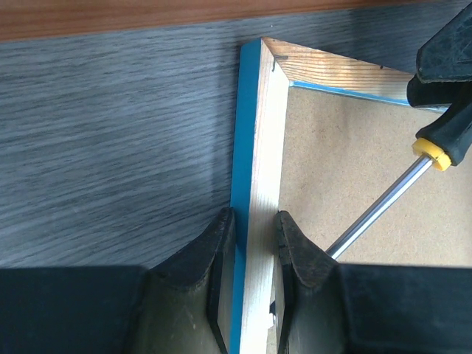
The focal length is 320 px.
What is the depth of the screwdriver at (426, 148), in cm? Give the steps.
True size ≈ 1.8 cm
Opposite edges: (415, 136), (445, 169)
Apparent size = sqrt((445 - 415)^2 + (169 - 136)^2) = 45 px
Depth = focal length * true size / apparent size = 320 * 1.8 / 45 = 12.8 cm
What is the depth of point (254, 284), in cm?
14.3
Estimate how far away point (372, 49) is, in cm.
18.0
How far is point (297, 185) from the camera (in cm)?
15.9
